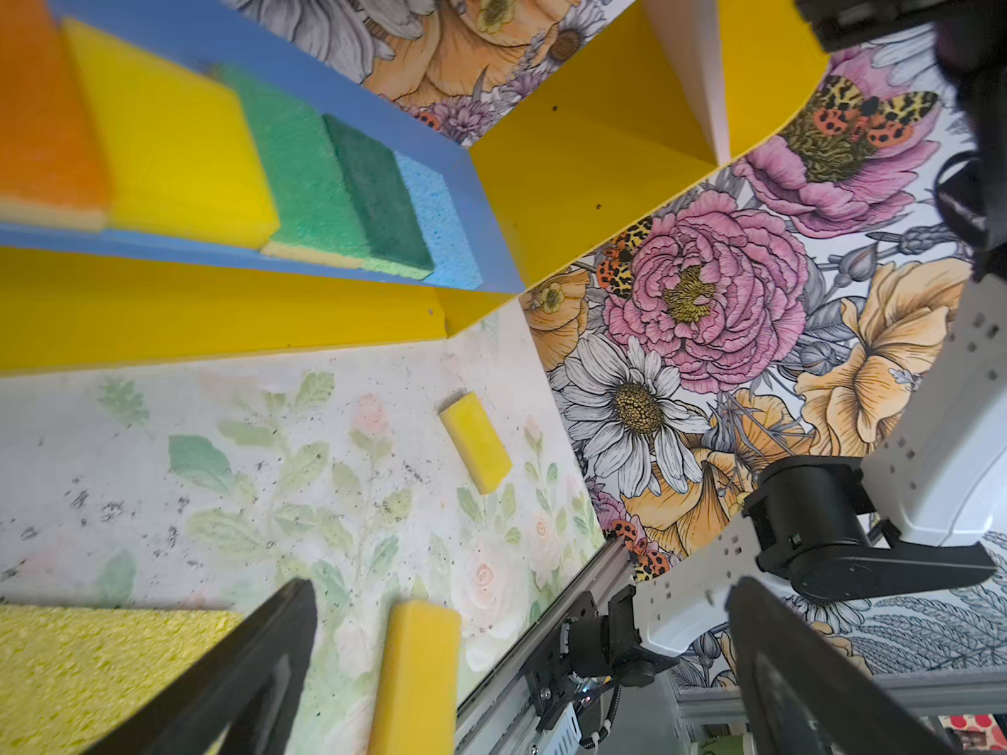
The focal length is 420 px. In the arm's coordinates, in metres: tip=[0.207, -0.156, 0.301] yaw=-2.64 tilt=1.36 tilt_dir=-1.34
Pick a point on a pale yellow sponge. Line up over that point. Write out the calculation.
Pale yellow sponge: pixel (55, 672)
Spot straight below the gripper: (90, 719)
Error right in the picture ≈ -0.024 m
Error up in the picture ≈ 0.015 m
Picture right, in the arm's axes = (cos(yaw), sin(yaw)) = (cos(-2.64), sin(-2.64)) = (-0.877, -0.481)
Picture up, in the arm's axes = (-sin(yaw), cos(yaw)) = (0.481, -0.877)
Move = error right × picture right + error up × picture up = -0.024 × (-0.877, -0.481) + 0.015 × (0.481, -0.877) = (0.028, -0.002) m
New position = tip + move = (0.207, -0.156) + (0.028, -0.002) = (0.235, -0.158) m
Distance to move = √(0.028² + (-0.002)²) = 0.028 m
Already lined up (within 0.02 m)? 0.028 ≥ 0.02, so no
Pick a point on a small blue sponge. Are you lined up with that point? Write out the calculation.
Small blue sponge: pixel (458, 274)
Spot straight below the gripper: (90, 719)
Error right in the picture ≈ 0.068 m
Error up in the picture ≈ 0.306 m
Picture right, in the arm's axes = (cos(yaw), sin(yaw)) = (cos(-2.64), sin(-2.64)) = (-0.877, -0.481)
Picture up, in the arm's axes = (-sin(yaw), cos(yaw)) = (0.481, -0.877)
Move = error right × picture right + error up × picture up = 0.068 × (-0.877, -0.481) + 0.306 × (0.481, -0.877) = (0.088, -0.301) m
New position = tip + move = (0.207, -0.156) + (0.088, -0.301) = (0.295, -0.457) m
Distance to move = √(0.088² + (-0.301)²) = 0.314 m
Lined up (within 0.02 m)? 0.314 ≥ 0.02, so no
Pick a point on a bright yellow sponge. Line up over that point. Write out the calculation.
Bright yellow sponge: pixel (189, 182)
Spot straight below the gripper: (90, 719)
Error right in the picture ≈ -0.106 m (as if seen from straight overhead; perspective puts the point's pixel right of the landing spot)
Error up in the picture ≈ 0.170 m
Picture right, in the arm's axes = (cos(yaw), sin(yaw)) = (cos(-2.64), sin(-2.64)) = (-0.877, -0.481)
Picture up, in the arm's axes = (-sin(yaw), cos(yaw)) = (0.481, -0.877)
Move = error right × picture right + error up × picture up = -0.106 × (-0.877, -0.481) + 0.170 × (0.481, -0.877) = (0.175, -0.098) m
New position = tip + move = (0.207, -0.156) + (0.175, -0.098) = (0.382, -0.254) m
Distance to move = √(0.175² + (-0.098)²) = 0.201 m
Already lined up (within 0.02 m)? 0.201 ≥ 0.02, so no
